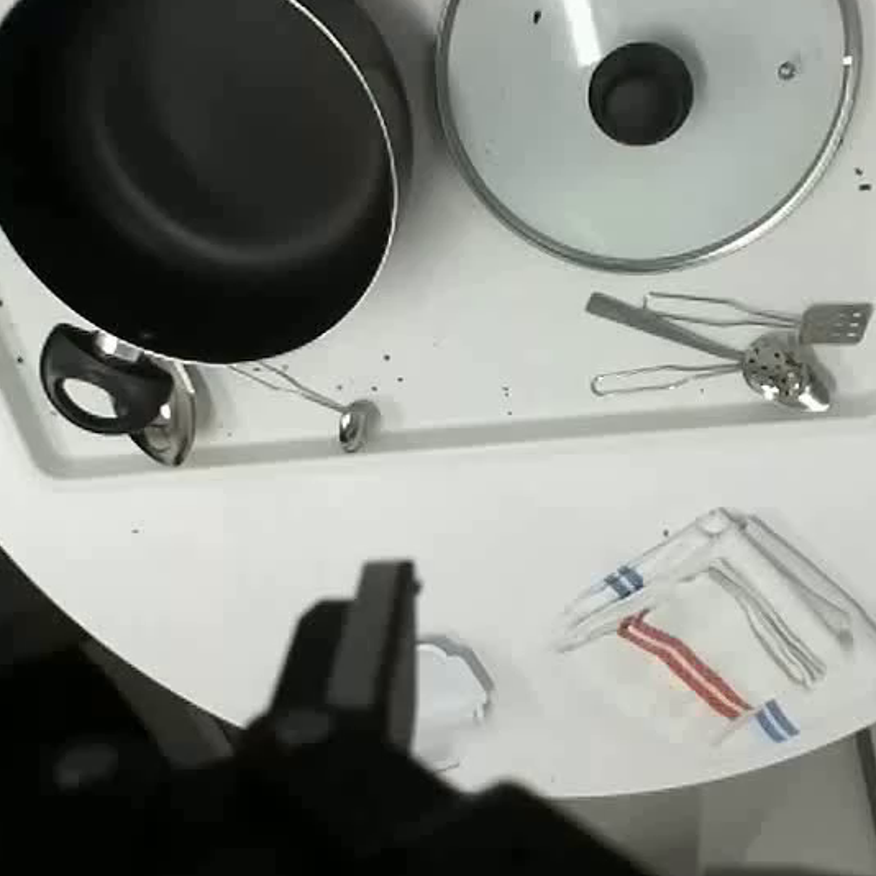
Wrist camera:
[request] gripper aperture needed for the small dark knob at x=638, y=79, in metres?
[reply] Around 0.06 metres
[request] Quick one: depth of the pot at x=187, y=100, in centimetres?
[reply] Around 76 centimetres
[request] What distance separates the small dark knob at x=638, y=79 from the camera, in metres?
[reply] Around 0.66 metres
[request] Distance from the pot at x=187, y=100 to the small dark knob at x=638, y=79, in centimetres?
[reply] Around 29 centimetres
